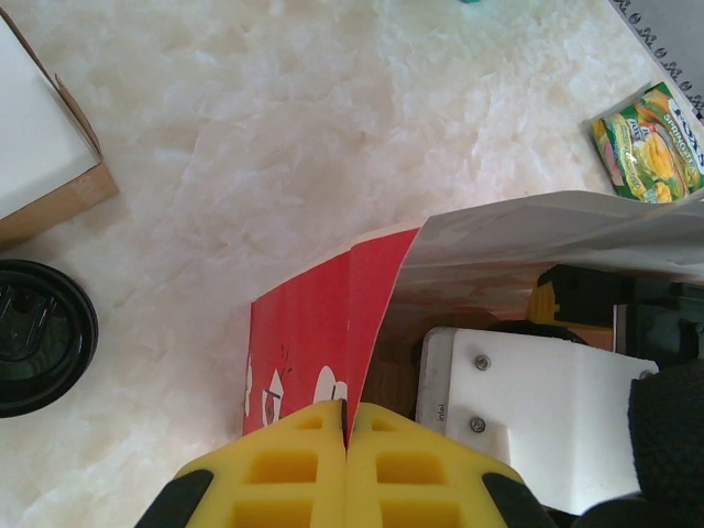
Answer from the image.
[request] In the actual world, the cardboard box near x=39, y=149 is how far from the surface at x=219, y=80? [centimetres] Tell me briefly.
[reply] Taking depth into account, the cardboard box near x=39, y=149 and the surface at x=219, y=80 are 14.2cm apart.
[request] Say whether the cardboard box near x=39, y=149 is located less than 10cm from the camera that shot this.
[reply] nope
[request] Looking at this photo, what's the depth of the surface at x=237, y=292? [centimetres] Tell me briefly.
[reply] Measured from the camera, the surface at x=237, y=292 is 32.2cm away.
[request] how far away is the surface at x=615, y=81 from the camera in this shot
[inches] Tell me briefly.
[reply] The surface at x=615, y=81 sits 19.5in from the camera.
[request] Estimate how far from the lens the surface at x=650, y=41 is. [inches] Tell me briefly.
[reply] The depth of the surface at x=650, y=41 is 23.1in.
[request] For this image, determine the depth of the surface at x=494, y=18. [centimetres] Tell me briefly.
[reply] Looking through the camera, the surface at x=494, y=18 is about 44.6cm away.
